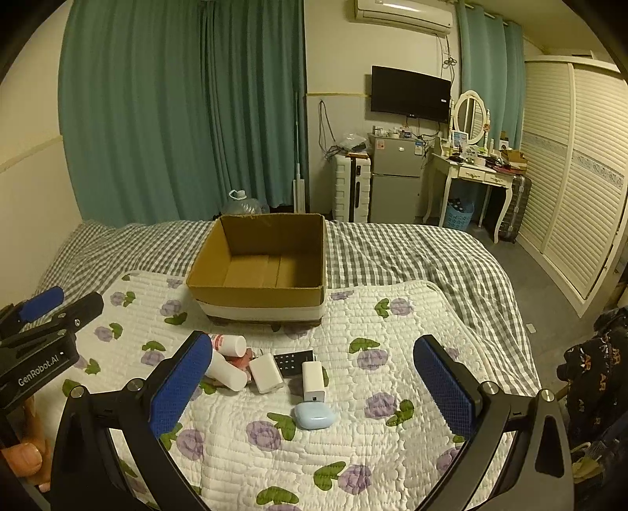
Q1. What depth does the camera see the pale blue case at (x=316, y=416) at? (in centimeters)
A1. Close to 26 centimeters.

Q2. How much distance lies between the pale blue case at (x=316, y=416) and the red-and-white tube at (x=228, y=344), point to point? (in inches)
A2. Approximately 7 inches.

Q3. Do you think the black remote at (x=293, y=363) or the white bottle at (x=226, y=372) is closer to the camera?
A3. Looks like the white bottle.

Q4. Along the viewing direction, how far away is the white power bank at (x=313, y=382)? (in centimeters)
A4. That's 29 centimeters.

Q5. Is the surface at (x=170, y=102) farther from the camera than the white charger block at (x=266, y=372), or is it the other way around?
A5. The surface at (x=170, y=102), I'd say.

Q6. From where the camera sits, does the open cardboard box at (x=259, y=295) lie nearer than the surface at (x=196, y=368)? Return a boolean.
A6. false

